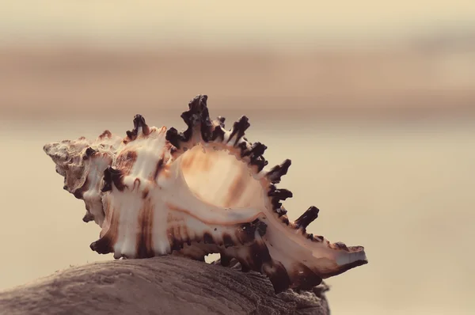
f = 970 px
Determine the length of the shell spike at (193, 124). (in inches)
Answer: It comes to about 0.6 inches.
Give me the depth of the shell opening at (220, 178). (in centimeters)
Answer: 27.1 centimeters, roughly.
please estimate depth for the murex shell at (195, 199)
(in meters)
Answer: Its depth is about 0.265 meters.
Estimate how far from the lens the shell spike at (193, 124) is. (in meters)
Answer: 0.258 meters from the camera.
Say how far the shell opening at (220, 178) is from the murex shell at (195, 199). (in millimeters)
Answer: About 11 millimeters.
